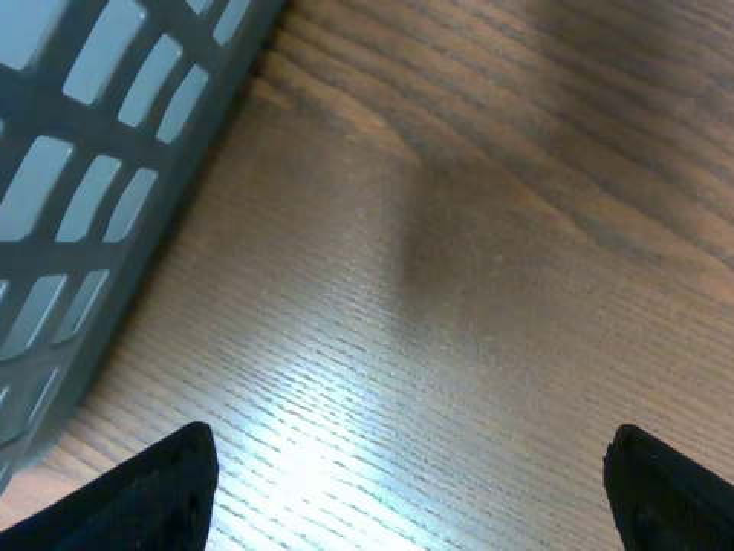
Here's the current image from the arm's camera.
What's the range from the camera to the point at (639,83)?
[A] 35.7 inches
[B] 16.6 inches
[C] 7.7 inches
[C]
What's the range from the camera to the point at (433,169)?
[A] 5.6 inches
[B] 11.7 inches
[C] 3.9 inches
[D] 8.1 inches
[D]
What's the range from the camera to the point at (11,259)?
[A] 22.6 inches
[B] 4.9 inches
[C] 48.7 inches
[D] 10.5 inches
[B]
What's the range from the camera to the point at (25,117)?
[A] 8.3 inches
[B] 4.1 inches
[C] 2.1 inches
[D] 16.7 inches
[B]
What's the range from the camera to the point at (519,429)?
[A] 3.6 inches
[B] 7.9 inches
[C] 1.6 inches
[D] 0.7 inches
[B]
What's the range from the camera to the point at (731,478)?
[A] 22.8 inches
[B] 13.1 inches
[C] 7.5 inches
[C]
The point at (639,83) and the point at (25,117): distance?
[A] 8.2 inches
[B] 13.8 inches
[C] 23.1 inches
[A]
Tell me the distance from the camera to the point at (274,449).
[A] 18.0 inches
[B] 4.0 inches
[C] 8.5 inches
[C]
